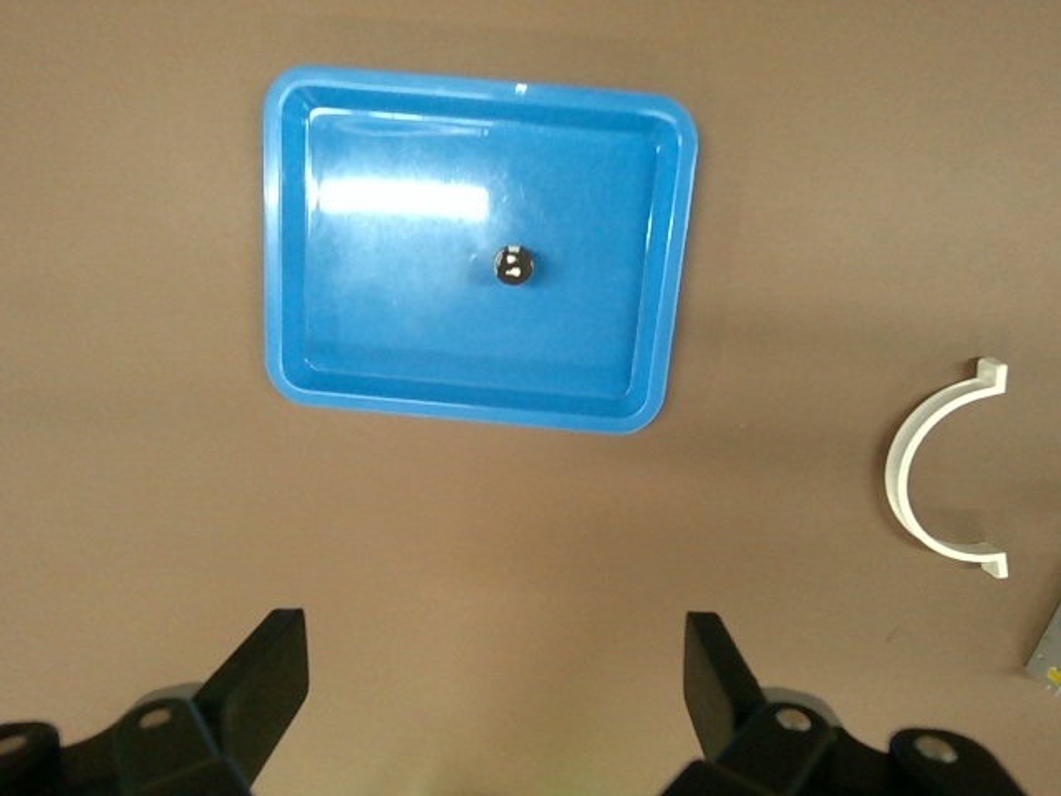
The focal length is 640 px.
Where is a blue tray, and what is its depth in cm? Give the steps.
Pixel: (406, 181)
Edge pixels: (266, 230), (681, 268)
Size in the image = √((681 − 266)² + (268 − 230)²) = 417 px
True size ≈ 33.3 cm
Depth = focal length × true size ÷ size in the image = 640 × 33.3 ÷ 417 = 51.1 cm
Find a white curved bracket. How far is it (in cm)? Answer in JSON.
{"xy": [988, 382], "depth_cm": 53.0}
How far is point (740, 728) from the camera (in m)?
0.109
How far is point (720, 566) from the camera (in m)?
0.596
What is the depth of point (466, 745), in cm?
65.0
